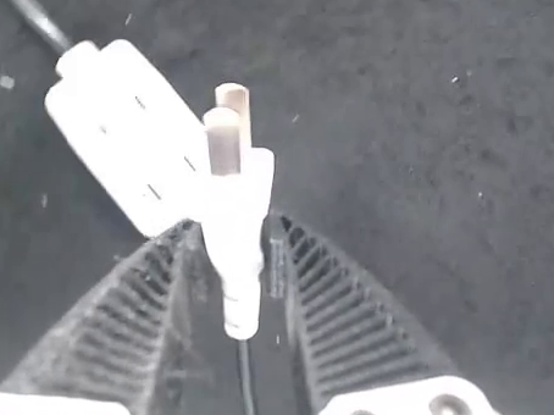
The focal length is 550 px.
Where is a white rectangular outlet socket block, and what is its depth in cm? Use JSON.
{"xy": [131, 128], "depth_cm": 14.4}
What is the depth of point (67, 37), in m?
0.168
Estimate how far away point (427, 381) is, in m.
0.080
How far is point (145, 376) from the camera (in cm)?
8.3
